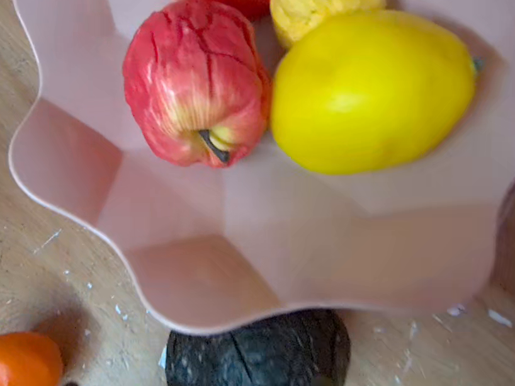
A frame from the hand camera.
Question: If a cloth were dragged sideways across the view toward the left, which would be the final one it met, the wrinkled red apple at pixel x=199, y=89 or the lemon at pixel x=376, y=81?
Answer: the wrinkled red apple

Question: If the image were rotated 180 degrees in its own plane, which side of the wrinkled red apple would the lemon be on, right or left?
Answer: left

